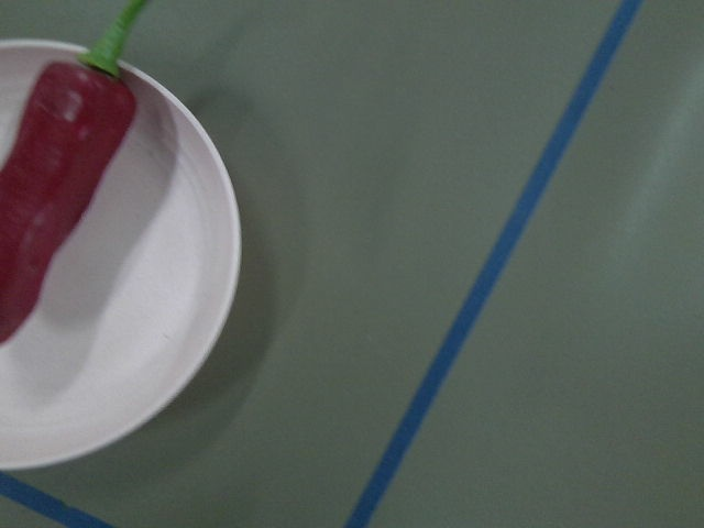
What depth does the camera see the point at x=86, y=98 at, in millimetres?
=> About 216 millimetres.
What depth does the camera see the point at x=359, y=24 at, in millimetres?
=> About 268 millimetres.
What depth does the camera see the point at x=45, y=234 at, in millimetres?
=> About 222 millimetres.
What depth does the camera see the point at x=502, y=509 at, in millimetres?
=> About 262 millimetres.
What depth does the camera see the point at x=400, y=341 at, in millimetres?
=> About 262 millimetres.
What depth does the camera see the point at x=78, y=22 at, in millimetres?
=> About 261 millimetres.
